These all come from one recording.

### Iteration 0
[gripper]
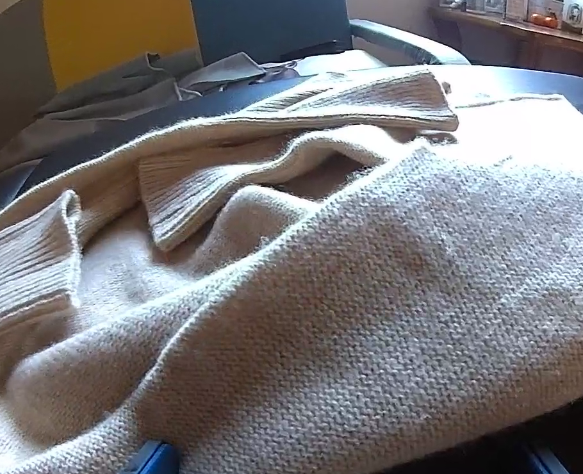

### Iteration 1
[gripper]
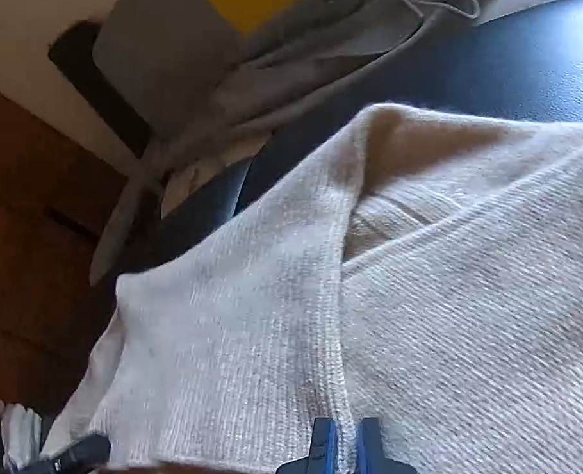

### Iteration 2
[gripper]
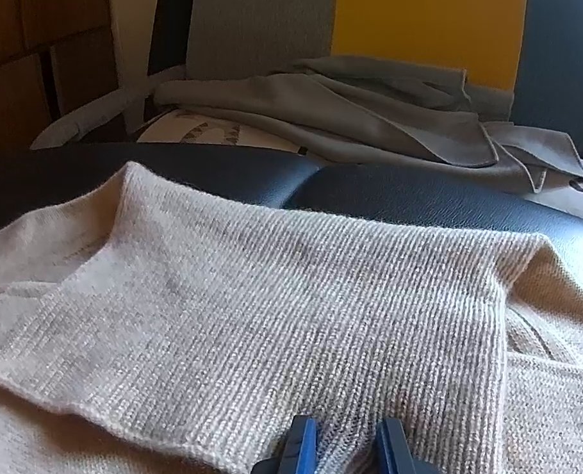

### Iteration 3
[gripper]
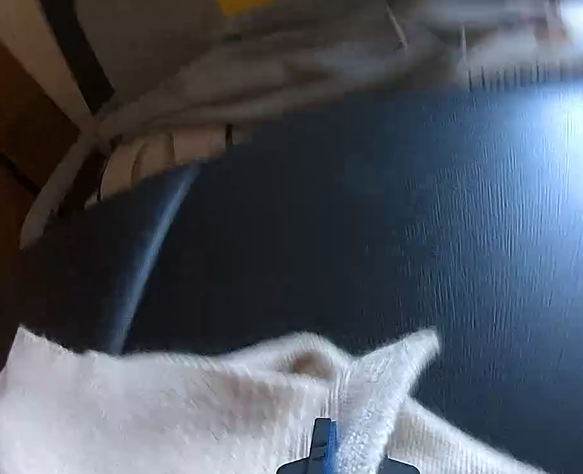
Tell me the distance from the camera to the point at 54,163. 48.5 inches.
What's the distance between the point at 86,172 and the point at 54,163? 22.3 inches.
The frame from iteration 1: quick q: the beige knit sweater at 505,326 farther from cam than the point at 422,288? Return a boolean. False
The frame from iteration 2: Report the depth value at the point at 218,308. 6.1 inches.
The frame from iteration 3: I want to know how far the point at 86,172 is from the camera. 32.7 inches.
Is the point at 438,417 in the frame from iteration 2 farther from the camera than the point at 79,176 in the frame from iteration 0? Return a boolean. False
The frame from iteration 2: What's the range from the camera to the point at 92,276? 7.0 inches.
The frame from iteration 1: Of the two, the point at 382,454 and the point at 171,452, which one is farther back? The point at 171,452.
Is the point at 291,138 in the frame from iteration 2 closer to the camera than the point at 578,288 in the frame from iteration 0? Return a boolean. False
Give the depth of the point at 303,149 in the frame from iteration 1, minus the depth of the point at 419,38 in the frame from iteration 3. -6.4 inches.
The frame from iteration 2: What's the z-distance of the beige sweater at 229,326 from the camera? 5.8 inches.
